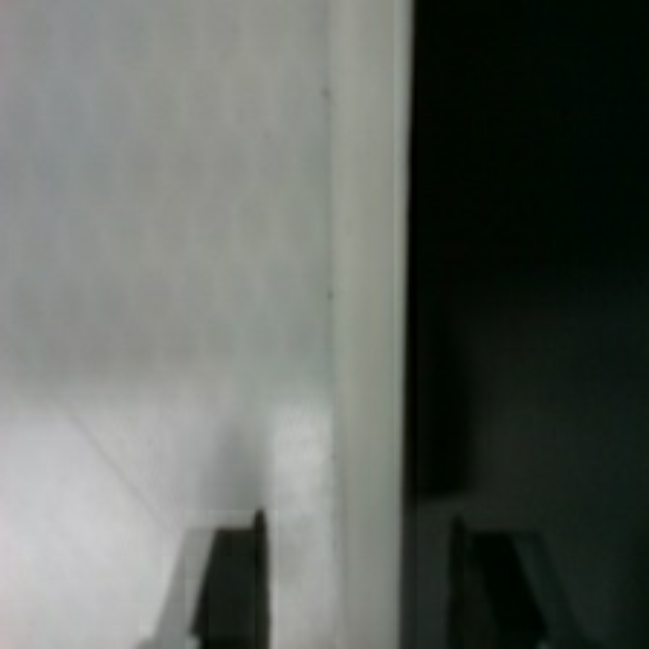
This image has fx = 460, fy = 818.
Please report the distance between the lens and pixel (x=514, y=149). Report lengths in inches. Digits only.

3.0

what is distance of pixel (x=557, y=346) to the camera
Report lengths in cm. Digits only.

8.0

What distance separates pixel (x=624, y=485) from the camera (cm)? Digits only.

9.1

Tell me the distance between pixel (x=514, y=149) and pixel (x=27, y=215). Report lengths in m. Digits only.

0.080

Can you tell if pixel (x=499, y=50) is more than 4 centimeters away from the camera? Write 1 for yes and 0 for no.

1

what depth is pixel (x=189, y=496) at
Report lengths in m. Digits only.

0.078

